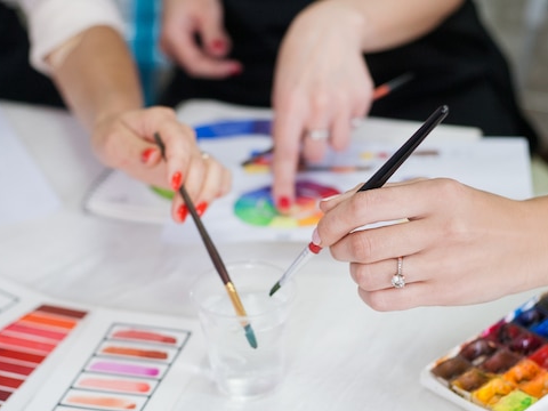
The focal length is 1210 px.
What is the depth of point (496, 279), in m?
0.753
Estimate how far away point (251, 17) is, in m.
1.172
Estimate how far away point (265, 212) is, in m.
0.949
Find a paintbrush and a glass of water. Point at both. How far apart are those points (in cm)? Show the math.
Paintbrush: pixel (214, 256), depth ≈ 80.0 cm
Glass of water: pixel (232, 331), depth ≈ 78.1 cm
Offset across the image ≈ 5.0 cm
Depth offset = 80.0 - 78.1 = 1.9 cm
Total distance = sqrt(offset across the image^2 + depth offset^2) = sqrt(5.0^2 + 1.9^2) = 5.3 cm
